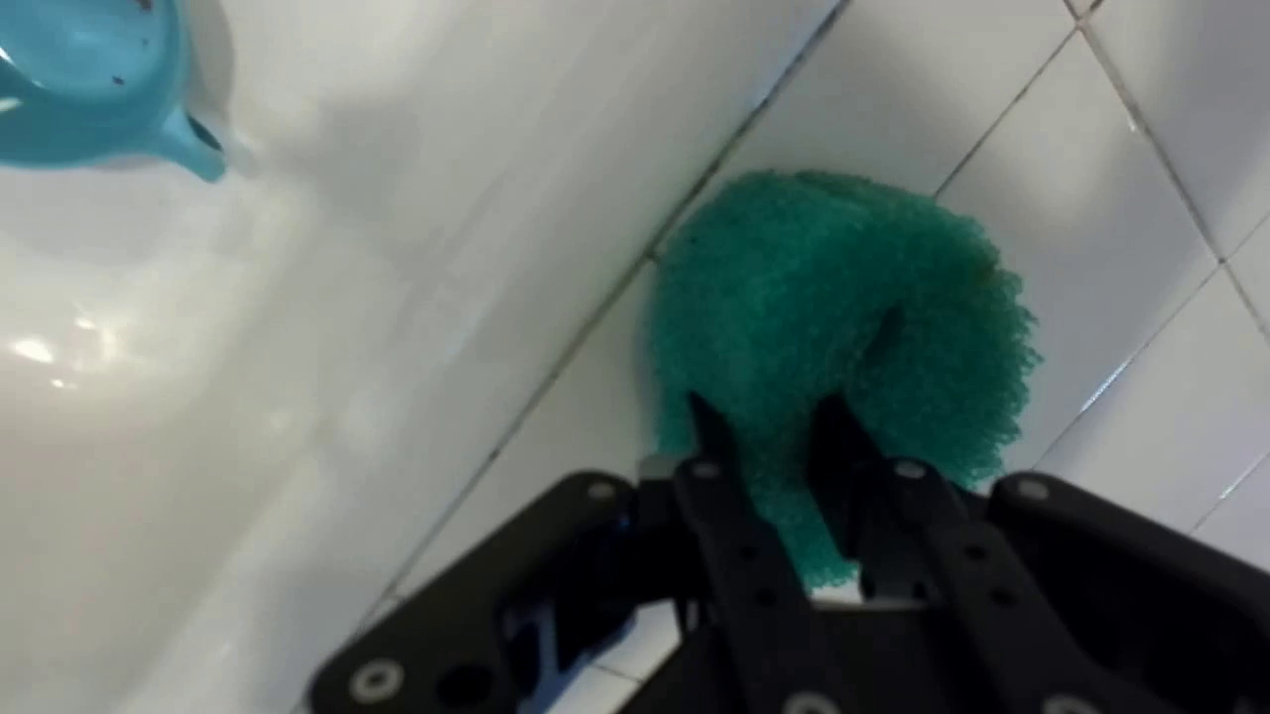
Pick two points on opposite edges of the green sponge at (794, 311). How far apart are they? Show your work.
True size ≈ 9.3 cm
Endpoints: (694, 216), (975, 483)
Size in pixels = √((975 − 694)² + (483 − 216)²) = 388 px
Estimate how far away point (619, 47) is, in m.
0.155
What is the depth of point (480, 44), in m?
0.301
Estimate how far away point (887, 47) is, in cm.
17.0
